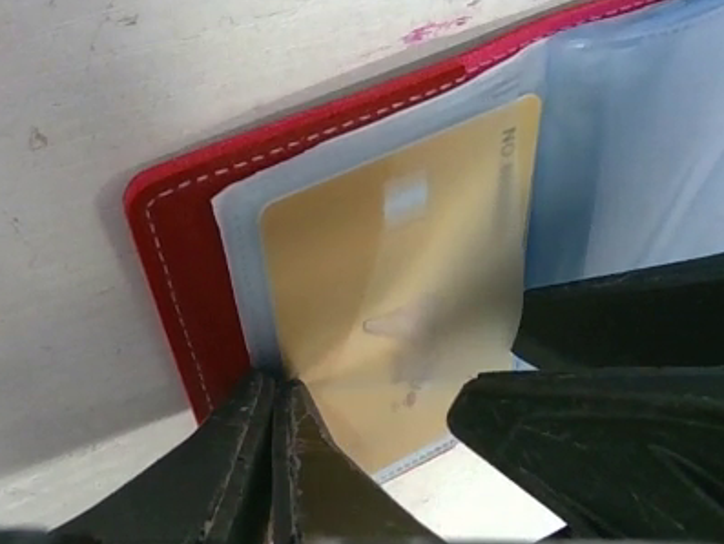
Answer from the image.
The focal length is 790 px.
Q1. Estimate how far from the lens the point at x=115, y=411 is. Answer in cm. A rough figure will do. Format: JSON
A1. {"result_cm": 14}

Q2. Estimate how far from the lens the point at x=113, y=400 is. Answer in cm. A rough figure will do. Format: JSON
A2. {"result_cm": 14}

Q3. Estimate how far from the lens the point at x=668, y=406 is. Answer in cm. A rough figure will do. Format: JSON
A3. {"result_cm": 12}

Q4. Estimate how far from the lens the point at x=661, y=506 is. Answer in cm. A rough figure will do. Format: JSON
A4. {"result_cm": 13}

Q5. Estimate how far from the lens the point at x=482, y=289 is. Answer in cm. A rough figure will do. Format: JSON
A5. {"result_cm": 16}

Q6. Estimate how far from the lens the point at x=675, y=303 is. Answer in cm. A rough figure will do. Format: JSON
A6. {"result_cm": 15}

